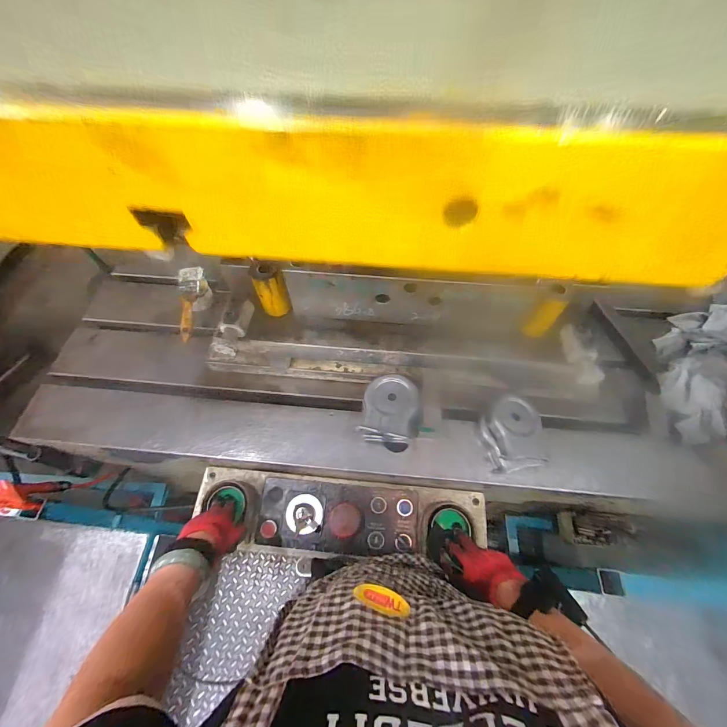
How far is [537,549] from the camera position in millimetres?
1496

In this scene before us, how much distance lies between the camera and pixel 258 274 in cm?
55.1

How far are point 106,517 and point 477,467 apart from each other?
2.783 ft

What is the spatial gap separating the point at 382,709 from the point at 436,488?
479 mm

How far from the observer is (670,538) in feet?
2.769

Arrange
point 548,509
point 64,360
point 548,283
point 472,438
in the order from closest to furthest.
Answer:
point 548,283
point 472,438
point 64,360
point 548,509

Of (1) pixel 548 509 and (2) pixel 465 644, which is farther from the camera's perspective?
(1) pixel 548 509

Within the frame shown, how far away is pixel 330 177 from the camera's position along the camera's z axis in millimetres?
208

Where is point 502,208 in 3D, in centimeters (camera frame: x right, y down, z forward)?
(8.9, -10.0, 21.4)

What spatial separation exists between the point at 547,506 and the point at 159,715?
37.81 inches

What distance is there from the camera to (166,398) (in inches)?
26.71

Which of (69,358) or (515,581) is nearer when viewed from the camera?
(515,581)

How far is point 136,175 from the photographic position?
0.217 metres

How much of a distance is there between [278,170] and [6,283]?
2.501 meters

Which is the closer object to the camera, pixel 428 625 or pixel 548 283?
pixel 428 625

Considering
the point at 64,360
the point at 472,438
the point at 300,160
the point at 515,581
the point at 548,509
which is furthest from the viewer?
the point at 548,509

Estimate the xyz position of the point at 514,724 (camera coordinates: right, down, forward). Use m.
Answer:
(0.088, 0.211, 0.195)

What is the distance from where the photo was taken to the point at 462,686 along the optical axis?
0.218 metres

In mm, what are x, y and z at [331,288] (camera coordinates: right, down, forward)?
(-49, -116, 517)

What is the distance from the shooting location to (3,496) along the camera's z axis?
602 millimetres

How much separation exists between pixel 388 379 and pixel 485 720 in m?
0.454

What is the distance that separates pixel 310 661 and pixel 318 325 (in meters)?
0.467

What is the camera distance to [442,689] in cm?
21.6
